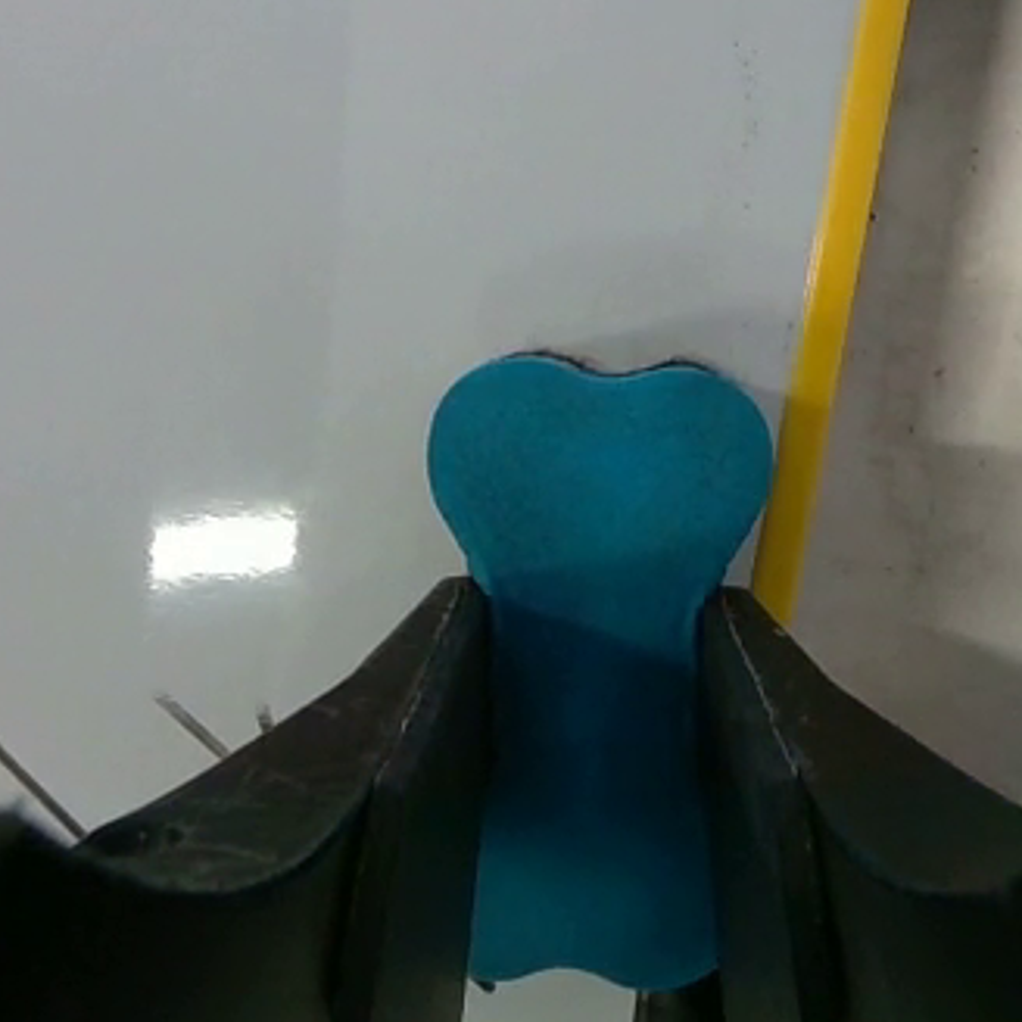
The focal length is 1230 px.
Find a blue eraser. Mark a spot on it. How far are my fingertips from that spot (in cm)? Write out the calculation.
Where the fingertips would meet: pixel (573, 596), depth: about 14.9 cm
Blue eraser: pixel (602, 478), depth: about 13.6 cm
Forward = object depth - fingertip depth = 13.6 - 14.9 = -1.3 cm
Right of the fingertips: about 0.3 cm
Down from the fingertips: about -1.5 cm
Total distance = sqrt(forward^2 + right^2 + down^2) = sqrt((-1.3)^2 + 0.3^2 + (-1.5)^2) = 2.0 cm
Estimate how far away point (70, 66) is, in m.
0.192
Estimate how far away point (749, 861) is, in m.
0.088
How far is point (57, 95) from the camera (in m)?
0.192
